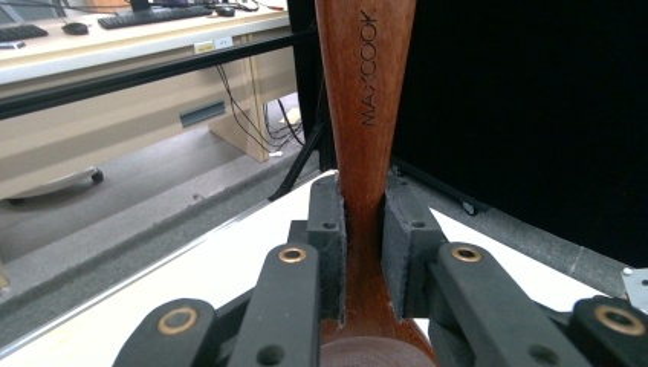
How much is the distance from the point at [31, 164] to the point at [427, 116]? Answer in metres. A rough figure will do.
approximately 1.46 metres
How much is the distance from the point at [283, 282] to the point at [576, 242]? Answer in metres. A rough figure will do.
approximately 1.49 metres
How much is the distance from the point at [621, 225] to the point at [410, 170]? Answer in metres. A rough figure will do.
approximately 0.81 metres
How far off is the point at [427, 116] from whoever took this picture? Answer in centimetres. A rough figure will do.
approximately 141 centimetres
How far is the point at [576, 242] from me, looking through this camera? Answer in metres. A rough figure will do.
approximately 1.21 metres
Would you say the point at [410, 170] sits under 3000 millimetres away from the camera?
yes
